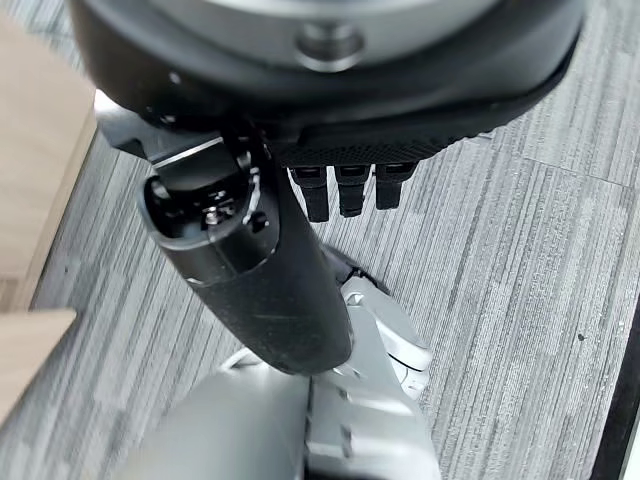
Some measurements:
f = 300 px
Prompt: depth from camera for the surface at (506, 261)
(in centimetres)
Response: 58.9cm

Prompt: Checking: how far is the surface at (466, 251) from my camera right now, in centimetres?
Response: 59.7cm

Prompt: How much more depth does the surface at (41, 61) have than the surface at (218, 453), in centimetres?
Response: 44.0cm

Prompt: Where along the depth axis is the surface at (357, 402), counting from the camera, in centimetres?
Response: 10.2cm

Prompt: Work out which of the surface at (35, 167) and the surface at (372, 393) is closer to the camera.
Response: The surface at (372, 393)

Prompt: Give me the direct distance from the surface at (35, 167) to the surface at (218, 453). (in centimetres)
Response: 73.6cm

